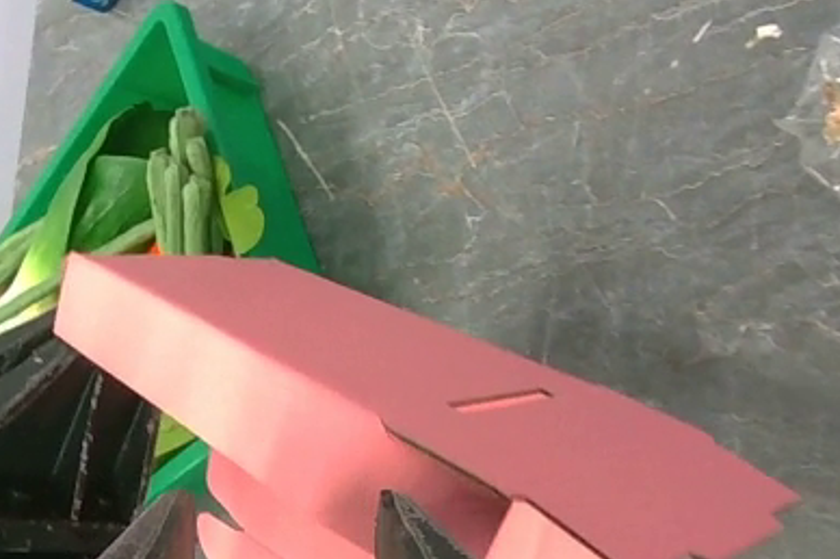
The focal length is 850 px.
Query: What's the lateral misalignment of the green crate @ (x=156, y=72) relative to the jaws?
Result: 7.2 centimetres to the left
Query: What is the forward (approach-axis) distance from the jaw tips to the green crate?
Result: 37.8 centimetres
